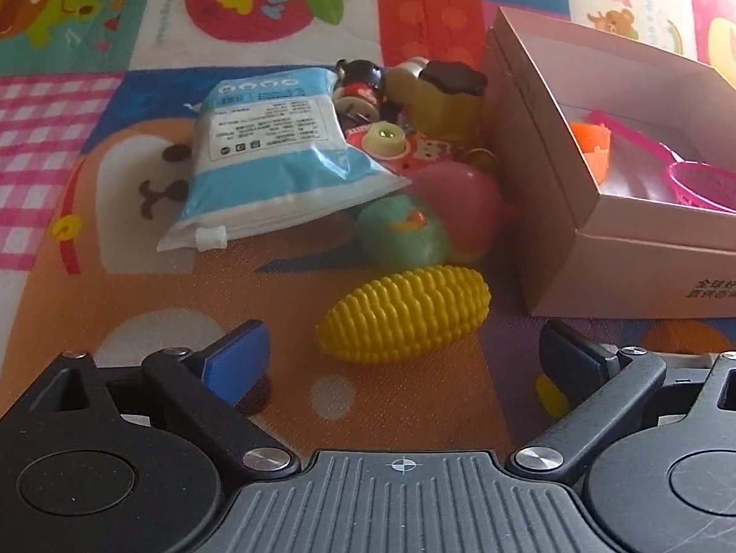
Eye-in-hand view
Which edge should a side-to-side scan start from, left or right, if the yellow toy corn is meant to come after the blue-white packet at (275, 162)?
left

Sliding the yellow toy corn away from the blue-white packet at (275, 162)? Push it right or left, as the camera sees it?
right

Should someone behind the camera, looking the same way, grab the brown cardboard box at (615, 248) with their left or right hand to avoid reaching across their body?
right

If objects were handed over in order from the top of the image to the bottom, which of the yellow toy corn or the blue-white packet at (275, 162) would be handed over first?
the blue-white packet

